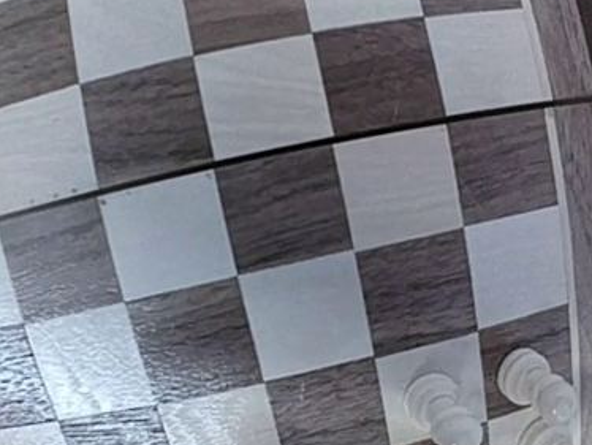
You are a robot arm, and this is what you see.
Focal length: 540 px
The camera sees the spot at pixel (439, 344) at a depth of 0.14 m.
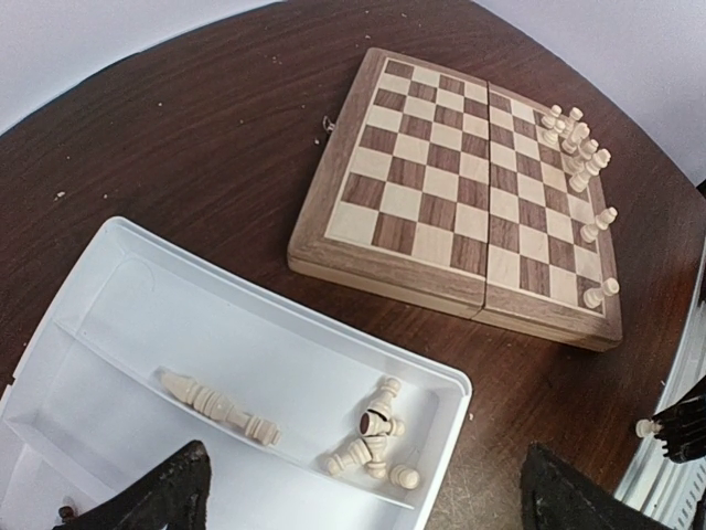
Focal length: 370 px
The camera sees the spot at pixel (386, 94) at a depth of 0.34 m.
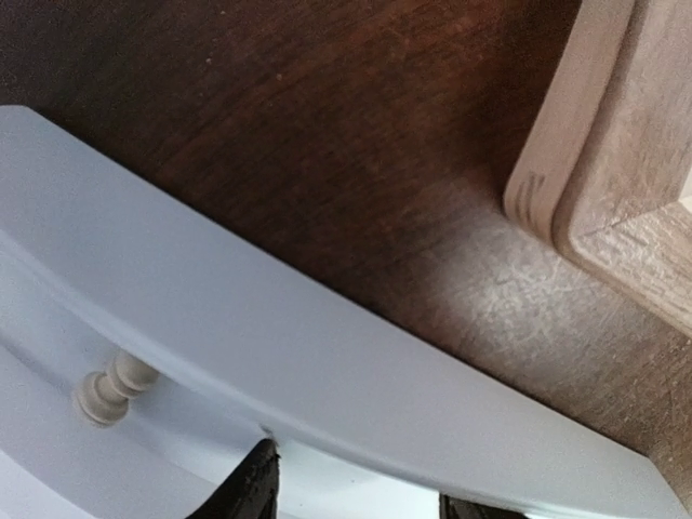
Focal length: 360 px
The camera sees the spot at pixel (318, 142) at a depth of 0.07 m.
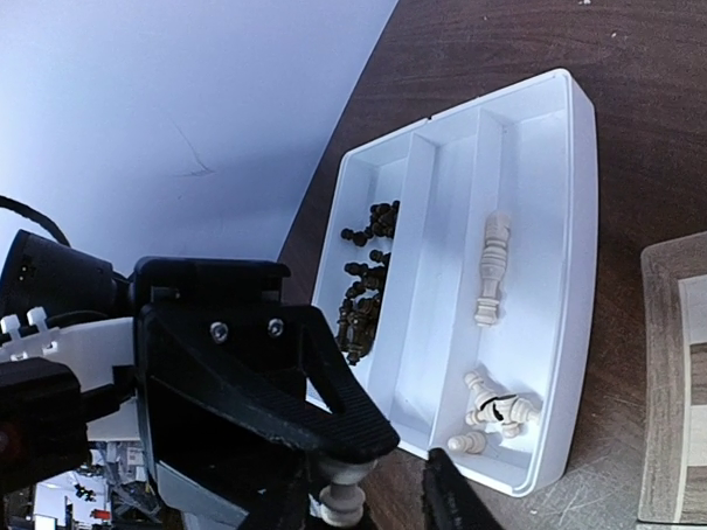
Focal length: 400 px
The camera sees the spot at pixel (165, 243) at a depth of 0.59 m.
